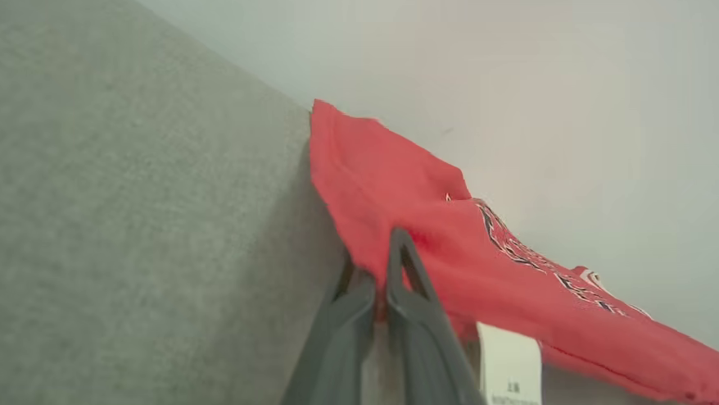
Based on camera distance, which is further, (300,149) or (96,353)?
(300,149)

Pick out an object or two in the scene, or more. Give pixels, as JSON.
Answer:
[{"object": "pale wall", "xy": [576, 41]}]

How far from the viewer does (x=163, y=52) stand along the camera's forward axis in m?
0.189

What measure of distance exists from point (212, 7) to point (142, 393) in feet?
1.082

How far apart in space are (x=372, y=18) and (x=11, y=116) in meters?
0.294

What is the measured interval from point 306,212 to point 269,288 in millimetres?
47

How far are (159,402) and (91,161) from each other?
0.244 ft

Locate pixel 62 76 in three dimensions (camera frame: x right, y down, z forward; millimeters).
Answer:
(-102, -43, 136)

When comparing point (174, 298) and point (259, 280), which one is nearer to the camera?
point (174, 298)

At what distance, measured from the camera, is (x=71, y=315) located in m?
0.092

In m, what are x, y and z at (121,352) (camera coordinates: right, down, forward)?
(-0.056, 0.035, 0.094)

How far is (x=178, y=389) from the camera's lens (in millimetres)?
96

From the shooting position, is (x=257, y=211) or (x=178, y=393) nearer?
(x=178, y=393)

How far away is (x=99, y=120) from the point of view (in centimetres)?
13.3

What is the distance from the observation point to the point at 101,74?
15.0 cm

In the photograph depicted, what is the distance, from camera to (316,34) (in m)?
0.353

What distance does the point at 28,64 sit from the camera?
0.130 m

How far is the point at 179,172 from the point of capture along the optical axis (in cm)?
14.1
